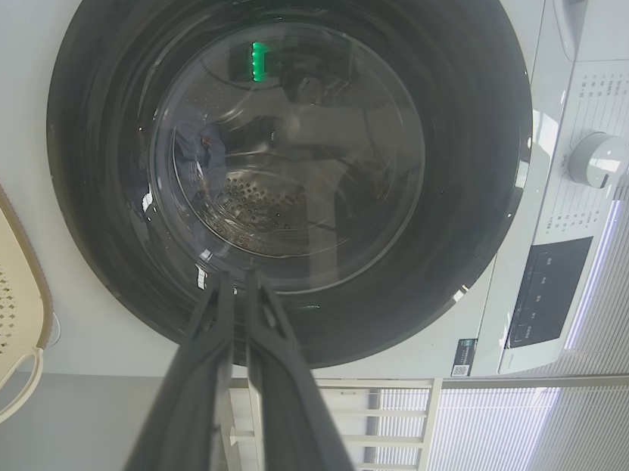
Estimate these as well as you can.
- Need depth of the spot at (333, 137) from the camera.
- 392 millimetres from the camera.
- Please compare the spot at (589, 199) and the spot at (591, 17) and say which is nearer to the camera.
- The spot at (591, 17) is the nearer one.
- please estimate depth for the spot at (188, 252)
- Its depth is about 427 millimetres.
- Okay, the spot at (469, 80) versus the spot at (449, 420): which one's closer to the camera?
- The closer one is the spot at (469, 80).
